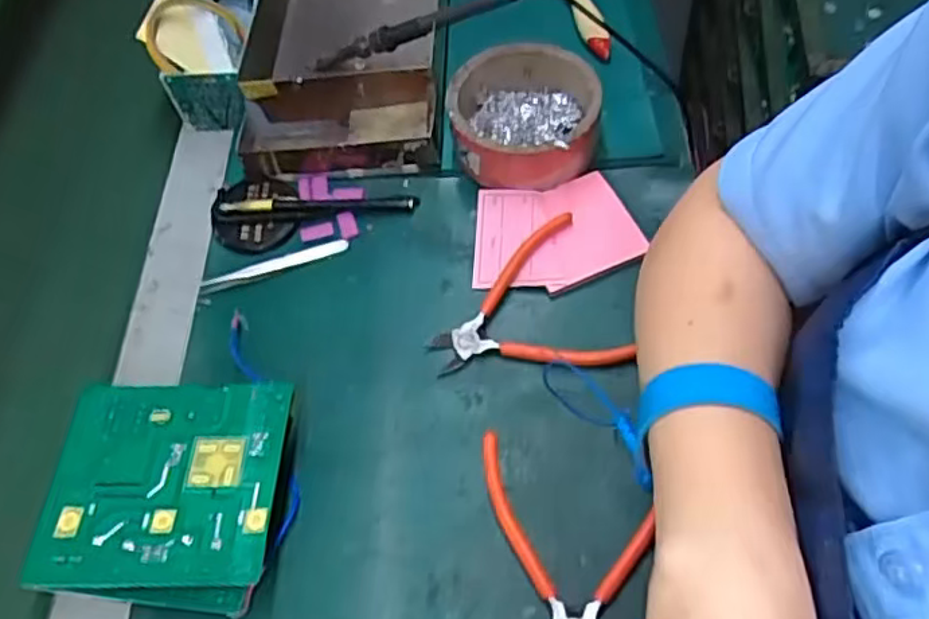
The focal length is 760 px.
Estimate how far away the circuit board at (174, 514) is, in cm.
46.4
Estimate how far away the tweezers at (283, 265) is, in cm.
58.8
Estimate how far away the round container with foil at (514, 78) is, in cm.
62.1
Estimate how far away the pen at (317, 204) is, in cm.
61.1
